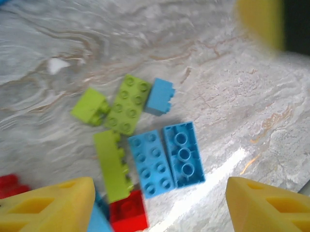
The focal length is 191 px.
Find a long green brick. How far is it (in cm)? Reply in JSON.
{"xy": [113, 166], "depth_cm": 17.4}
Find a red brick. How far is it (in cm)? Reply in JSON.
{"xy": [128, 212], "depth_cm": 17.5}
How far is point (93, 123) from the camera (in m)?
0.184
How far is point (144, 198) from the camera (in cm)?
20.3
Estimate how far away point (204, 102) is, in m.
0.229
